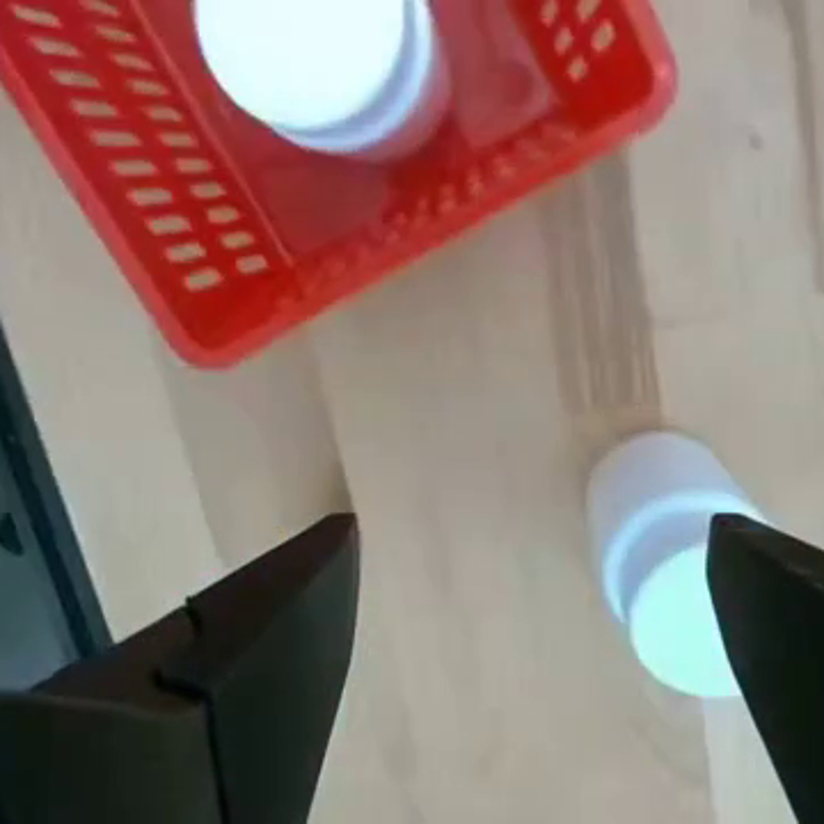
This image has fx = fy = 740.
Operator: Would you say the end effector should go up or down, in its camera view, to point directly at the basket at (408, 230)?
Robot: Up.
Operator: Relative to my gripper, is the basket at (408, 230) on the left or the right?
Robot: Left.
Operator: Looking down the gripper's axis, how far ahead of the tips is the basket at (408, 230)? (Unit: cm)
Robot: 6.1cm.
